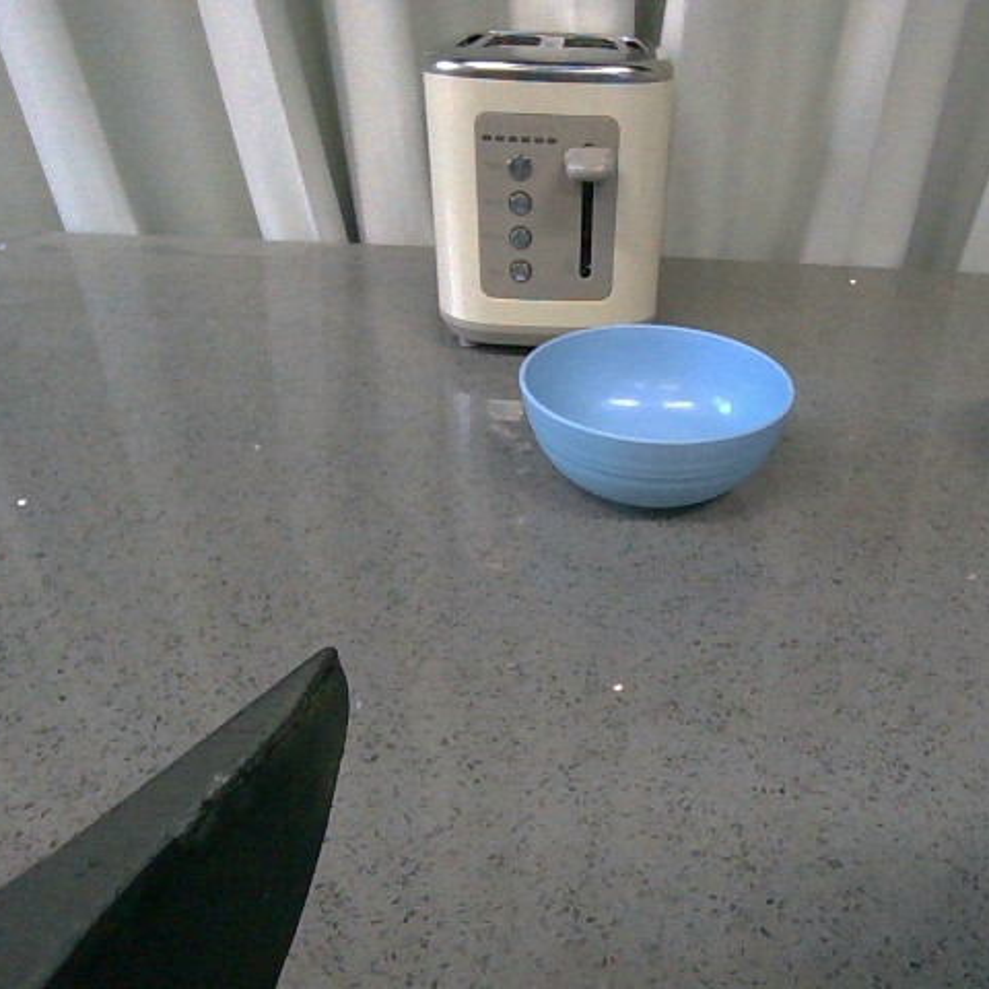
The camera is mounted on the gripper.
The blue bowl at [549, 186] within 720mm of the fingers' ends? Return a boolean.
true
